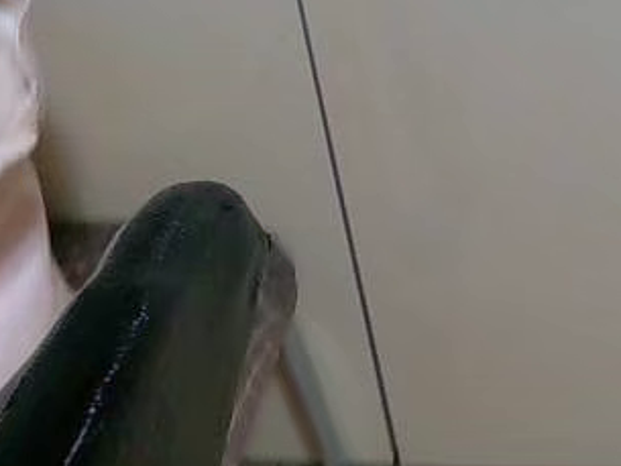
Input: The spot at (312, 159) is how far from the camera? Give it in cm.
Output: 54.2 centimetres, roughly.
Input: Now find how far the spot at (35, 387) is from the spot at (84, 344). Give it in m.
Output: It comes to 0.005 metres.
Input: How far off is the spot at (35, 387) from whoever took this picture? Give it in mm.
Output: Depth: 68 millimetres.
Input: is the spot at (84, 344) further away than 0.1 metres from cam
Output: Nope
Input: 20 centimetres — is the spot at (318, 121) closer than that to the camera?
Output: Nope
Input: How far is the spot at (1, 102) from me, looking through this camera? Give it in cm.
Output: Approximately 30.2 centimetres.
